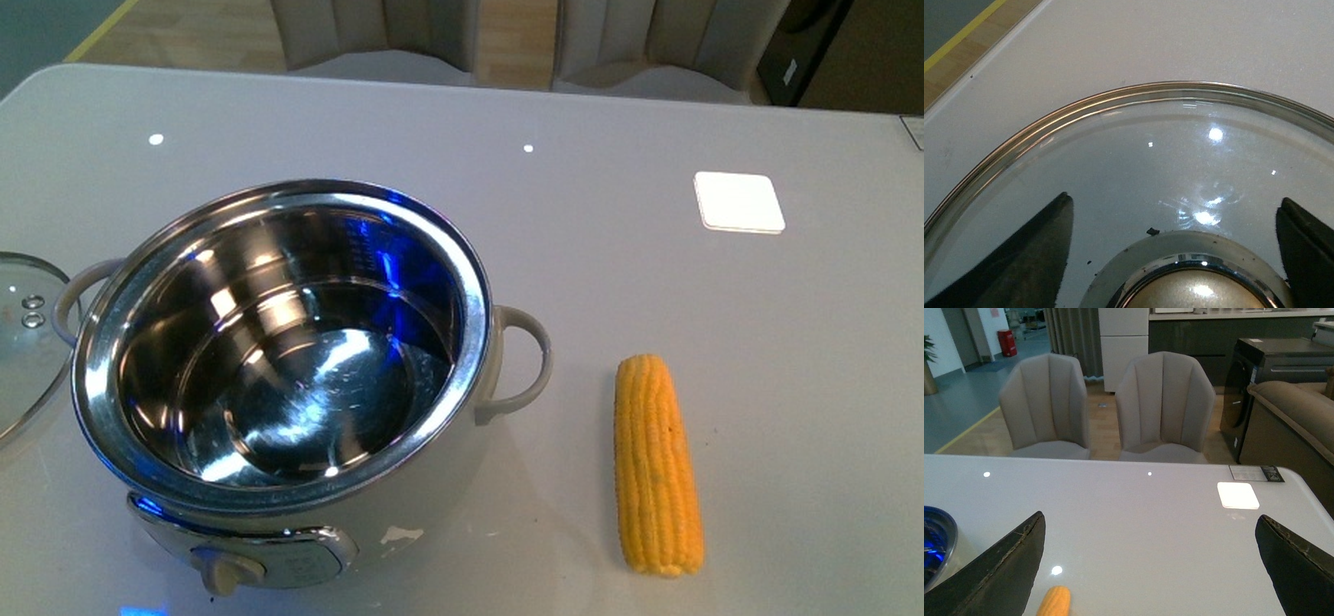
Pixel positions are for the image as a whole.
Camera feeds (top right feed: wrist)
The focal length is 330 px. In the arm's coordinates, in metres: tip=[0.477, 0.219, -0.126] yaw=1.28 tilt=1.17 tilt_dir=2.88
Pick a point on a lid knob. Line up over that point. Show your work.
Lid knob: at (1197, 303)
Going straight down, the gripper lands at: (1170, 257)
Offset right in the picture ≈ 0.003 m
Offset up in the picture ≈ -0.030 m
Picture right, in the arm's axes = (cos(yaw), sin(yaw)) = (cos(1.28), sin(1.28)) = (0.287, 0.958)
Picture up, in the arm's axes = (-sin(yaw), cos(yaw)) = (-0.958, 0.287)
Move = offset right × picture right + offset up × picture up = 0.003 × (0.287, 0.958) + (-0.030) × (-0.958, 0.287) = (0.030, -0.006) m
New position = tip + move = (0.477, 0.219) + (0.030, -0.006) = (0.507, 0.213) m
Distance to move = √(0.030² + (-0.006)²) = 0.031 m
Lined up before moving (within 0.02 m)? 0.031 ≥ 0.02, so no
